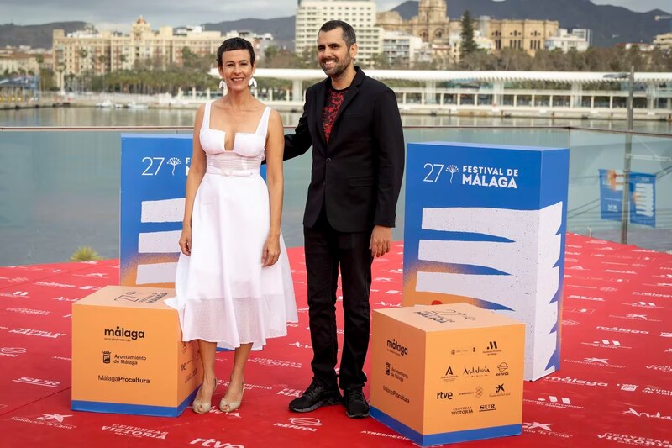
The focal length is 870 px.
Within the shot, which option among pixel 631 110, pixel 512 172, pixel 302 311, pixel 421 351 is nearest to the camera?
pixel 421 351

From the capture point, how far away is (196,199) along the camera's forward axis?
2.81 metres

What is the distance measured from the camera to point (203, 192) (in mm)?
2791

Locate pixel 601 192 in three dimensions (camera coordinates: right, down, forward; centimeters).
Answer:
(227, -27, 743)

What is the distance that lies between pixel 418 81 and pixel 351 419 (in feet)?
240

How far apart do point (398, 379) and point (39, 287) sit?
9.68 feet

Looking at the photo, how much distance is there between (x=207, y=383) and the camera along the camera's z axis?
9.35 ft

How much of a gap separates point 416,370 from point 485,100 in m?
71.2

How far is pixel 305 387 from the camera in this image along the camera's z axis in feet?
10.4

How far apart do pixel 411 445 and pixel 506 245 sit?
40.3 inches

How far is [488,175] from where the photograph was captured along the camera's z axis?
3328 mm

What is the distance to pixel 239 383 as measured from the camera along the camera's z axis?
2.90m

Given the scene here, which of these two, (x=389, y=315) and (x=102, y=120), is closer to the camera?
(x=389, y=315)

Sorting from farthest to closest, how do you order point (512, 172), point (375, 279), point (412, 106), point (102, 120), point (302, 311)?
point (412, 106), point (102, 120), point (375, 279), point (302, 311), point (512, 172)

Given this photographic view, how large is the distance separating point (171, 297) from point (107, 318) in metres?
0.23

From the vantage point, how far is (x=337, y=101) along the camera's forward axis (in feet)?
9.14

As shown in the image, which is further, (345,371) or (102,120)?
(102,120)

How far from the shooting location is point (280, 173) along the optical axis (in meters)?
2.84

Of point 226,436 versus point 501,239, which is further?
point 501,239

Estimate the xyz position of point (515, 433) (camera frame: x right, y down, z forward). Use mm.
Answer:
(556, 648, 2688)

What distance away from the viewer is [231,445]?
2545mm

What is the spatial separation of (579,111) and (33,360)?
6419 cm

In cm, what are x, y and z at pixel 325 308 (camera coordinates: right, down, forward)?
(-4, 28, 291)
